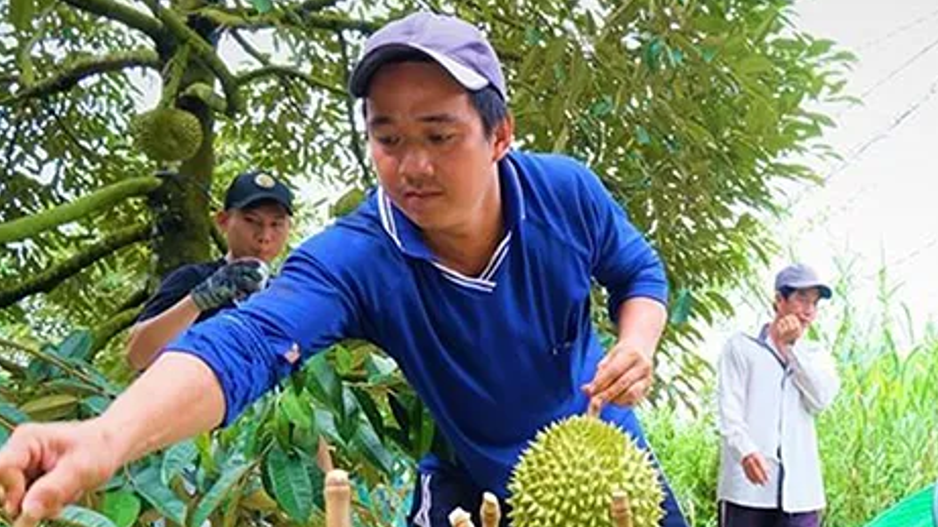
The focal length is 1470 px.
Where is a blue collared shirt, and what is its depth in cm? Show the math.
Location: (448, 314)
Edges: (171, 346), (664, 281)
Size in the image = √((664 - 171)² + (346 - 281)²) = 497 px
True size ≈ 71.0 cm
Depth = focal length × true size / size in the image = 1470 × 71.0 / 497 = 210.0 cm
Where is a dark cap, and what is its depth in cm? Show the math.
Location: (432, 47)
Edges: (365, 49), (497, 55)
Size in the image = √((497 - 365)² + (55 - 49)²) = 132 px
True size ≈ 16.4 cm
Depth = focal length × true size / size in the image = 1470 × 16.4 / 132 = 182.6 cm
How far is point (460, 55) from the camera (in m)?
1.833
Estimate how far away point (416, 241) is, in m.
2.012
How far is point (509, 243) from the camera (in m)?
2.072
